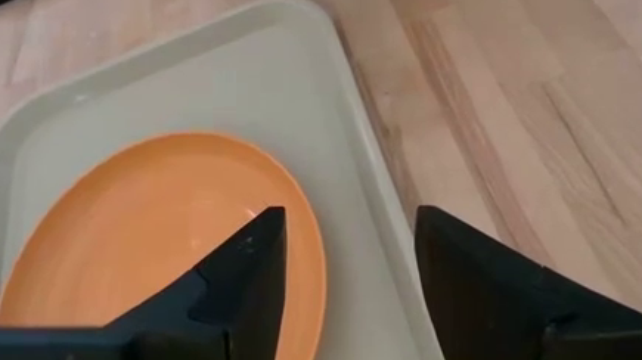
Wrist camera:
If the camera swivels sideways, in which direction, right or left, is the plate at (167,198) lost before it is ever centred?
right
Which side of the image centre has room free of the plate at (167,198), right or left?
right
